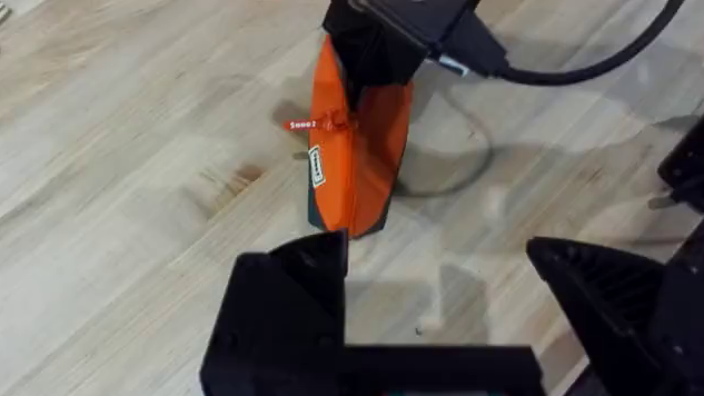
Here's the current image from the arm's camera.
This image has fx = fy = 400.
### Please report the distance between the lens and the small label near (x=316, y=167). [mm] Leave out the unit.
367

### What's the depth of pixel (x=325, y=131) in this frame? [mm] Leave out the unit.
353

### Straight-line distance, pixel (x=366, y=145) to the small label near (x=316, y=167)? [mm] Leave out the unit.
52

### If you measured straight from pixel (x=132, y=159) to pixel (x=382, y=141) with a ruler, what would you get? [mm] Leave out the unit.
257

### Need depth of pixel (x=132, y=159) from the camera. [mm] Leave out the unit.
415

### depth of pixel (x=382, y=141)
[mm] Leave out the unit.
365

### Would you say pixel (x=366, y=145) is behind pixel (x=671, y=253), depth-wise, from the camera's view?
no

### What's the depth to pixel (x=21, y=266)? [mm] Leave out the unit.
380

